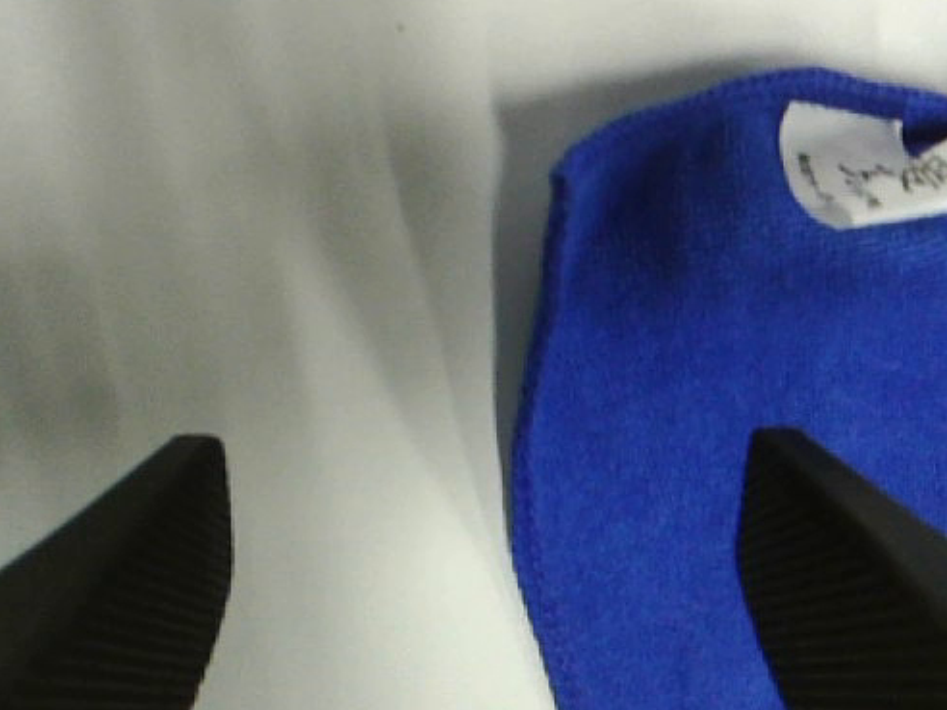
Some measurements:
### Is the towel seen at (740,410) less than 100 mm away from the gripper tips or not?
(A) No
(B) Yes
B

